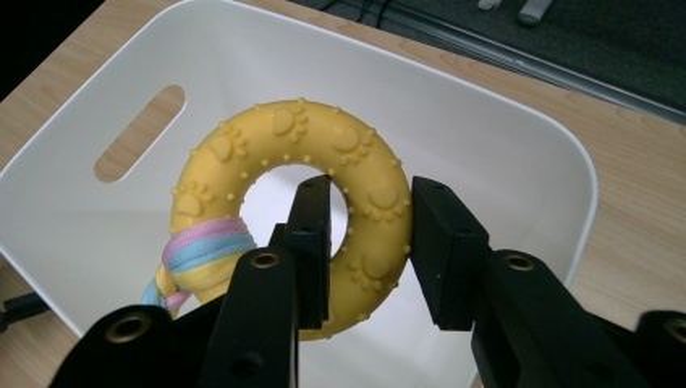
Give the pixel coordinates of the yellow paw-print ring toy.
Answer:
[364,173]

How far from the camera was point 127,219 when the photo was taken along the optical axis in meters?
0.258

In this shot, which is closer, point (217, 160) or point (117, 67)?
point (217, 160)

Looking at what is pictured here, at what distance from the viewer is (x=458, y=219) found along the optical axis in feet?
0.260

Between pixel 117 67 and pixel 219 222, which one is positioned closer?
pixel 219 222

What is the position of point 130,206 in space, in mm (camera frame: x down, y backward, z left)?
(9, -258, 156)

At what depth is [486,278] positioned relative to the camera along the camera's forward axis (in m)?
0.071

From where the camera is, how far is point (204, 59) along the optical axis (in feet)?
0.832

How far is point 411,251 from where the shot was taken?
0.321ft

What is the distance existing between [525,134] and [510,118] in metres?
0.011

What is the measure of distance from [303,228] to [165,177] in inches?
9.53

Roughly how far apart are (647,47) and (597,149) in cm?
107.7

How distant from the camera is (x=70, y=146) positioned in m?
0.207

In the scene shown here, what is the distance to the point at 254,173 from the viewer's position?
0.321 ft

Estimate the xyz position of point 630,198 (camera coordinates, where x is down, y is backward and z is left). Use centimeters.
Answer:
(0.3, -27.7, -22.8)

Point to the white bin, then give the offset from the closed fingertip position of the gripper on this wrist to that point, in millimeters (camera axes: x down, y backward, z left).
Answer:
(518, 122), offset (-40, -50, -73)

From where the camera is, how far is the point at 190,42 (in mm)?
237

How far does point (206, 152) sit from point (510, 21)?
1.311 meters

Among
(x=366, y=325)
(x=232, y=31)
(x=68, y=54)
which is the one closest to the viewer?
(x=232, y=31)
